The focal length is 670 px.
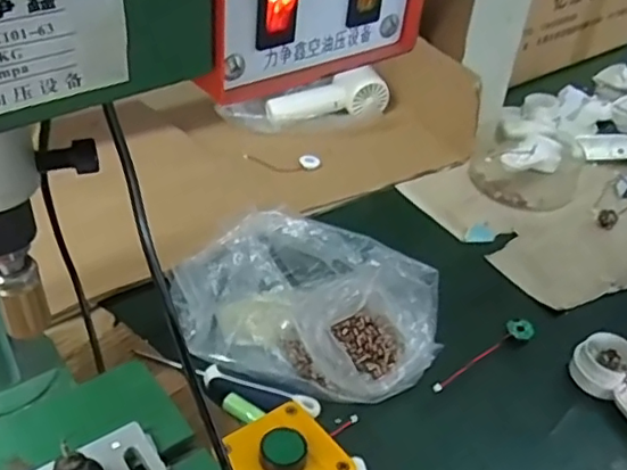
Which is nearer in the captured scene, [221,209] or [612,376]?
[612,376]

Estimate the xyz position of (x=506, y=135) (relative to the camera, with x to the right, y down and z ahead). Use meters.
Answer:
(0.230, -0.118, 0.812)

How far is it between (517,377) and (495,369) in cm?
1.9

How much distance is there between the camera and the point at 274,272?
57.9cm

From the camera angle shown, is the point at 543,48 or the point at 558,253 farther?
the point at 543,48

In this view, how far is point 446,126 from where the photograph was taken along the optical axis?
792mm

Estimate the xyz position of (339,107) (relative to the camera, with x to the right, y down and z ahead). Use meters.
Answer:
(0.031, -0.155, 0.823)

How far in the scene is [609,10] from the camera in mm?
1002

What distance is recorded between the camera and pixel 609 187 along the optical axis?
74.8 centimetres

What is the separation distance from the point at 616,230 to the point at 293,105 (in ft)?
1.262

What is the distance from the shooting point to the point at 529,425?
20.15 inches

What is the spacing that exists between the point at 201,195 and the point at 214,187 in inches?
0.71

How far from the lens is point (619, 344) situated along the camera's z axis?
536 mm

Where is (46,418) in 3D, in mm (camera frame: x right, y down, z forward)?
(-168, 115, 413)

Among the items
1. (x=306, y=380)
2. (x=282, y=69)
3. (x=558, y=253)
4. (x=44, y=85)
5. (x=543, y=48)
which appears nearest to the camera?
(x=44, y=85)

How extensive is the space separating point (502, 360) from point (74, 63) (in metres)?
0.465

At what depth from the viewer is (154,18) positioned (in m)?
0.170

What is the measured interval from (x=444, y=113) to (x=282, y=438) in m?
0.497

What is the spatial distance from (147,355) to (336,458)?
7.27 inches

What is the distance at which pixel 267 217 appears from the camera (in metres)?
0.575

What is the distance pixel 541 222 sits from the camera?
696 mm

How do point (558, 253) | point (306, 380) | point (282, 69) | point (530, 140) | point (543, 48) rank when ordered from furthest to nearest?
point (543, 48) > point (530, 140) > point (558, 253) > point (306, 380) > point (282, 69)

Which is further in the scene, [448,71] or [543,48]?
[543,48]
